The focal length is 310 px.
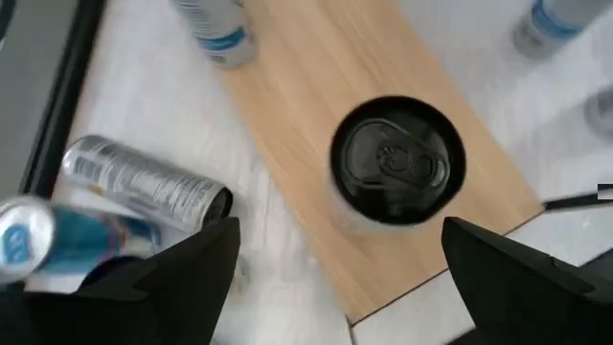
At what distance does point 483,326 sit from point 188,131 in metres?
0.336

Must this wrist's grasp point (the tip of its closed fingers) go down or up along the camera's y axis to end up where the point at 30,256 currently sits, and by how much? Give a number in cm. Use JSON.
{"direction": "down", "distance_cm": 3.1}

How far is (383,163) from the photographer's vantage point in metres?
0.126

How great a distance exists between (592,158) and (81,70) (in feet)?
1.903

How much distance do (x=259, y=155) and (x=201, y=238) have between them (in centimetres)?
25.6

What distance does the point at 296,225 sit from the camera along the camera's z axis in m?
0.318

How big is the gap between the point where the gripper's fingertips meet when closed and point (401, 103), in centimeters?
6.1

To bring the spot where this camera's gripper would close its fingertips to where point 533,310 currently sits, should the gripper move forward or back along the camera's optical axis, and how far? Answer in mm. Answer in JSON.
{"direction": "back", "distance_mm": 43}

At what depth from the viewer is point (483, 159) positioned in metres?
0.277

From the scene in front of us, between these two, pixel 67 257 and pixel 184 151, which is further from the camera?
pixel 184 151

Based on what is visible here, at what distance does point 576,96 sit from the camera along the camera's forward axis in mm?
334

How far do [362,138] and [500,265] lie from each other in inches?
2.73

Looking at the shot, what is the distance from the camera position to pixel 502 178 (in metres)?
0.272

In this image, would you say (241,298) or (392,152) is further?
(241,298)

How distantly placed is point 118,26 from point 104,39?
0.024 metres

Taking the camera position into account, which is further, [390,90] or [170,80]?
[170,80]

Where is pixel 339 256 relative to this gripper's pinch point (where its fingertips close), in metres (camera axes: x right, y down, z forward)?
(0.016, 0.050, 0.154)

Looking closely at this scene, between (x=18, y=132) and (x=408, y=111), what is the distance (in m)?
0.439

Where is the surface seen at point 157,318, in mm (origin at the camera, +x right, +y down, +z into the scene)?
(-30, 28, 61)

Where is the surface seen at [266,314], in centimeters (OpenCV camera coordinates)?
(-4.1, 13.5, 29.9)

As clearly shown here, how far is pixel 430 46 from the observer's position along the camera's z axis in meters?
0.356

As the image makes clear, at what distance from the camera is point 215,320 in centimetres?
8.9

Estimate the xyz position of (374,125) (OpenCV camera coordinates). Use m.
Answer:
(0.027, -0.021, 0.130)

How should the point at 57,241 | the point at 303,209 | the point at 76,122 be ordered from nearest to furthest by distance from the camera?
the point at 57,241 → the point at 303,209 → the point at 76,122

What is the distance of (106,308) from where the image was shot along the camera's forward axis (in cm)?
4.8

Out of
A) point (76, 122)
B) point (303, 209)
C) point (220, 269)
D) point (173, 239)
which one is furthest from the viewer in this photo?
point (76, 122)

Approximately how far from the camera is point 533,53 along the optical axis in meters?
0.339
